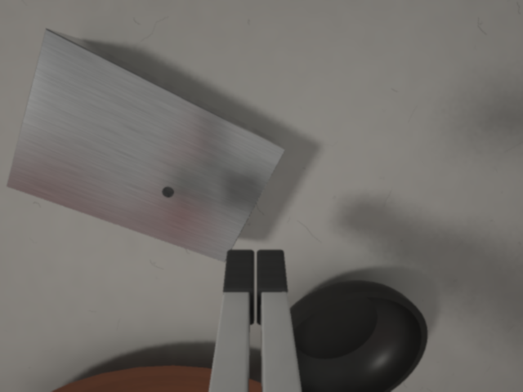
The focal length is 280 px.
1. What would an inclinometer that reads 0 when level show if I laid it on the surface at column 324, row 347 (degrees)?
0
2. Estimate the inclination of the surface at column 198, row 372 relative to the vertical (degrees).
71
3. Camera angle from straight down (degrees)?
23
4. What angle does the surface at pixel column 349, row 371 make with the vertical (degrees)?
49
